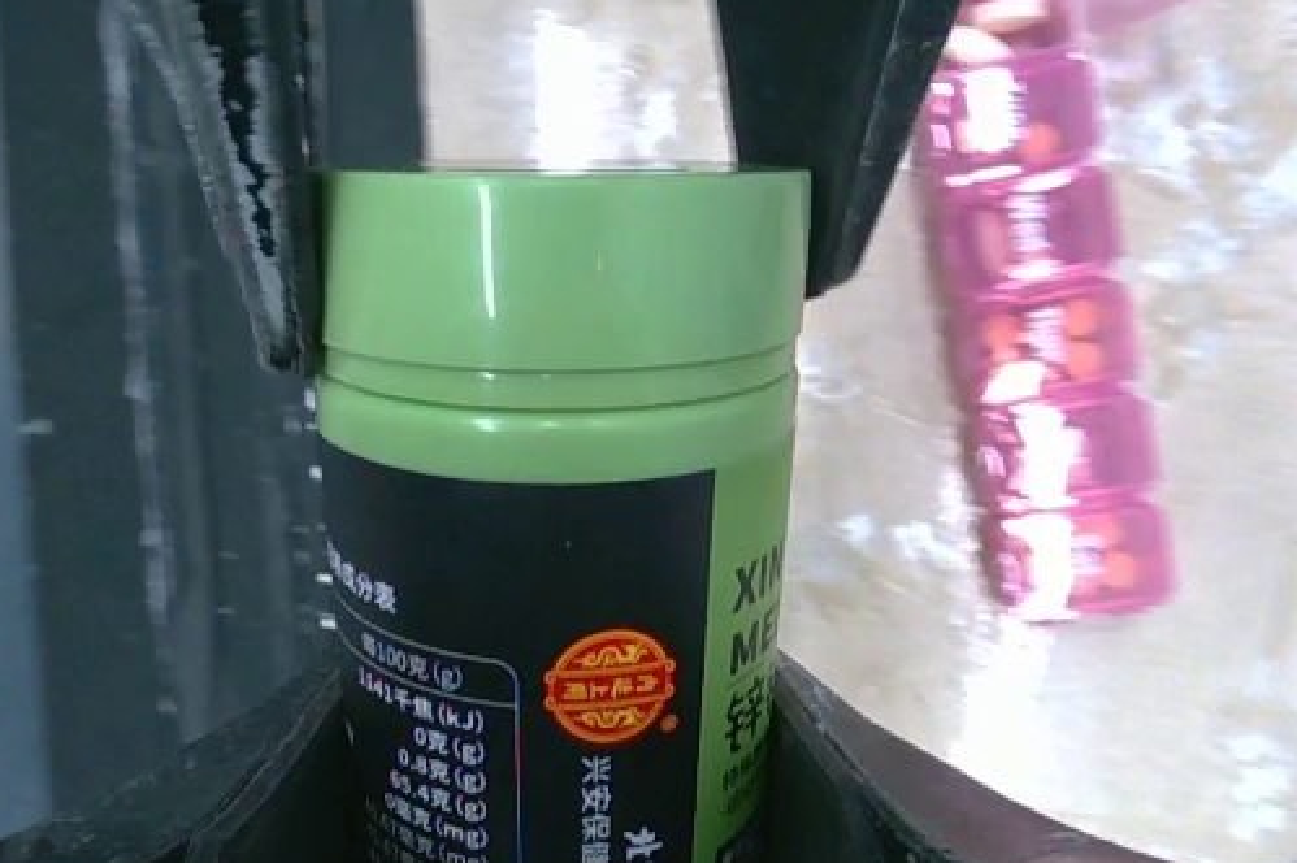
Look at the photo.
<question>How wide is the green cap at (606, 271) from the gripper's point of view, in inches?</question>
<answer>0.6 in</answer>
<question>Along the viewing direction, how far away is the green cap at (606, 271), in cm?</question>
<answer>7.9 cm</answer>
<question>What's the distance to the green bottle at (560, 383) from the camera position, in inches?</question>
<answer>3.2 in</answer>
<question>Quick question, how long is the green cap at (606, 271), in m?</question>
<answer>0.042 m</answer>
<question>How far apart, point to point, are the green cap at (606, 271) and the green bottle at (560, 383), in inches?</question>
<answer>0.4 in</answer>
